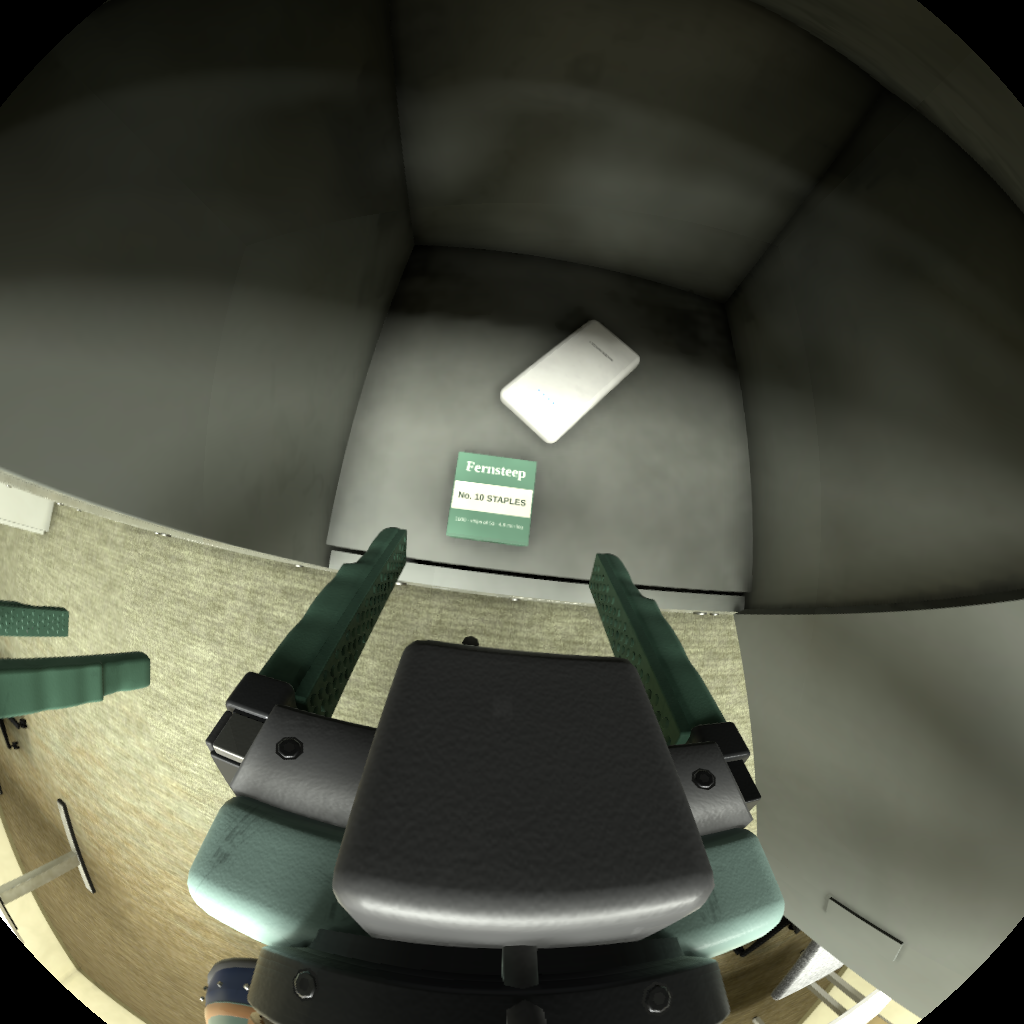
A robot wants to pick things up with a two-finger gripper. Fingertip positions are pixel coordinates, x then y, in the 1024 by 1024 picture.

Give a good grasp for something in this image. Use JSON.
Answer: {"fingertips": [[439, 494], [544, 507]]}

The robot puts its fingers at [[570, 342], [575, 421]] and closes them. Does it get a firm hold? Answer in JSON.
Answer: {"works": false, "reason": "too_narrow"}

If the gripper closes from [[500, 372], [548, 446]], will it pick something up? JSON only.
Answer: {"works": false, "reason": "off_balance"}

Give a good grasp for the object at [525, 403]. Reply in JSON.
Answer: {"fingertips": [[539, 351], [607, 410]]}

